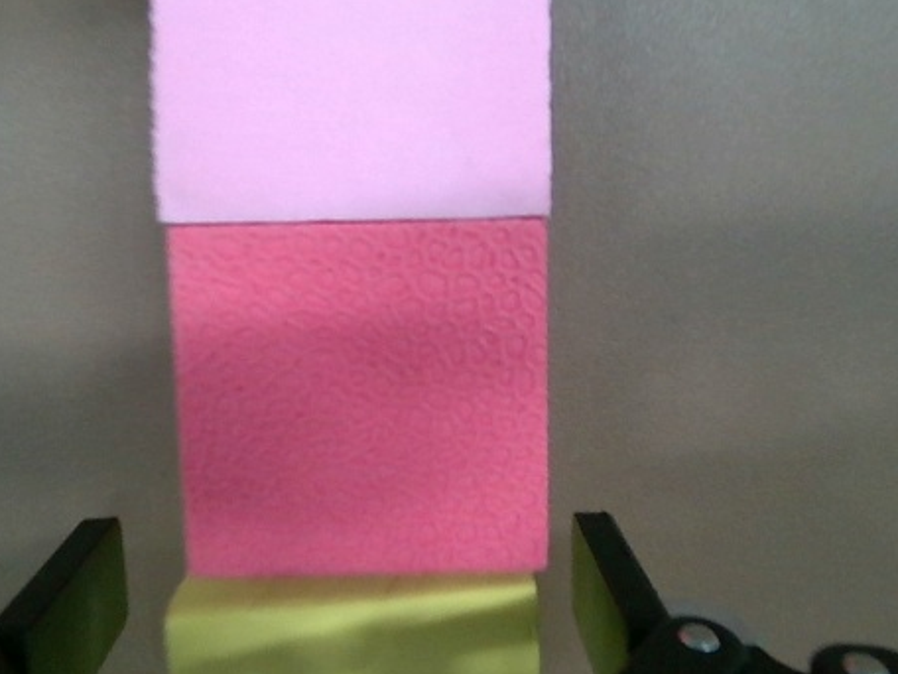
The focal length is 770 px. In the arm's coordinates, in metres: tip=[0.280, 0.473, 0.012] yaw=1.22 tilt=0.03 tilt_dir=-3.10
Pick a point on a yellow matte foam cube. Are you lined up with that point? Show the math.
Yellow matte foam cube: pixel (351, 645)
Going straight down, the gripper lands at: (352, 525)
Gap right in the picture ≈ 0.002 m
Gap up in the picture ≈ -0.006 m
Picture right, in the arm's axes = (cos(yaw), sin(yaw)) = (cos(1.22), sin(1.22)) = (0.344, 0.939)
Picture up, in the arm's axes = (-sin(yaw), cos(yaw)) = (-0.939, 0.344)
Move = gap right × picture right + gap up × picture up = 0.002 × (0.344, 0.939) + (-0.006) × (-0.939, 0.344) = (0.006, 0.000) m
New position = tip + move = (0.280, 0.473) + (0.006, 0.000) = (0.286, 0.473) m
Distance to move = √(0.006² + 0.000²) = 0.006 m
Lined up (within 0.02 m)? 0.006 < 0.02, so yes
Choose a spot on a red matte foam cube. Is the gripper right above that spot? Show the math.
Red matte foam cube: pixel (367, 395)
Going straight down, the gripper lands at: (352, 525)
Gap right in the picture ≈ 0.006 m
Gap up in the picture ≈ 0.038 m
Picture right, in the arm's axes = (cos(yaw), sin(yaw)) = (cos(1.22), sin(1.22)) = (0.344, 0.939)
Picture up, in the arm's axes = (-sin(yaw), cos(yaw)) = (-0.939, 0.344)
Move = gap right × picture right + gap up × picture up = 0.006 × (0.344, 0.939) + 0.038 × (-0.939, 0.344) = (-0.034, 0.019) m
New position = tip + move = (0.280, 0.473) + (-0.034, 0.019) = (0.246, 0.492) m
Distance to move = √((-0.034)² + 0.019²) = 0.039 m
Lined up (within 0.02 m)? 0.039 ≥ 0.02, so no
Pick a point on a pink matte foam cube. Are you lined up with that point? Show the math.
Pink matte foam cube: pixel (351, 22)
Going straight down, the gripper lands at: (352, 525)
Gap right in the picture ≈ 0.004 m
Gap up in the picture ≈ 0.099 m
Picture right, in the arm's axes = (cos(yaw), sin(yaw)) = (cos(1.22), sin(1.22)) = (0.344, 0.939)
Picture up, in the arm's axes = (-sin(yaw), cos(yaw)) = (-0.939, 0.344)
Move = gap right × picture right + gap up × picture up = 0.004 × (0.344, 0.939) + 0.099 × (-0.939, 0.344) = (-0.092, 0.038) m
New position = tip + move = (0.280, 0.473) + (-0.092, 0.038) = (0.188, 0.511) m
Distance to move = √((-0.092)² + 0.038²) = 0.100 m
Lined up (within 0.02 m)? 0.100 ≥ 0.02, so no
